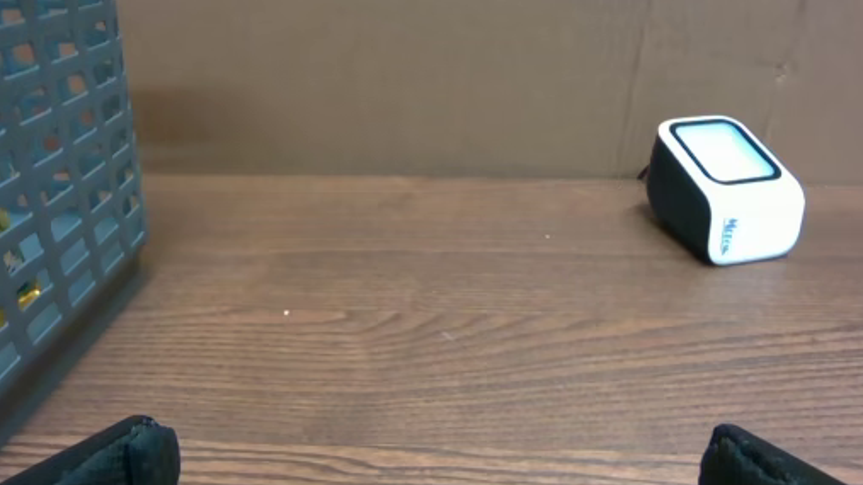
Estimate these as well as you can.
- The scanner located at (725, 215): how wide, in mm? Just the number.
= 148
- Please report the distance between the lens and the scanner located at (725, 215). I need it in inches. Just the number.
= 17.1
